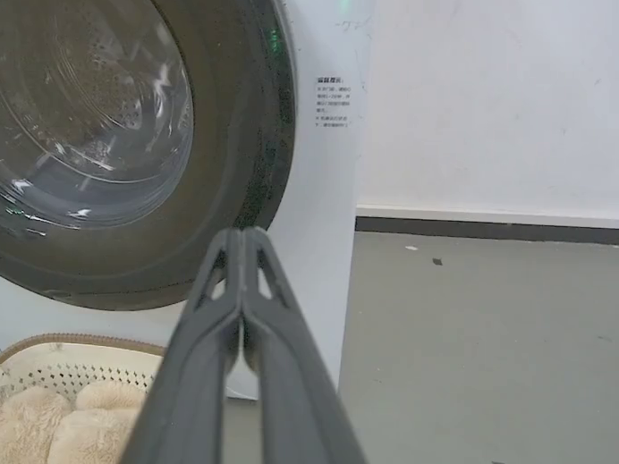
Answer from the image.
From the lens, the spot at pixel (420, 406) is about 70 centimeters away.
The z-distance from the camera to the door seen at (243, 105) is 37 centimeters.
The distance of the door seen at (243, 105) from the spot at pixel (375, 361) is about 53 centimeters.
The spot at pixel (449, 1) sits 79 centimeters from the camera.
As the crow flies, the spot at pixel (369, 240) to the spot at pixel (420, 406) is 44 centimeters.
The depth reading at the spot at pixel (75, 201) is 50 centimeters.
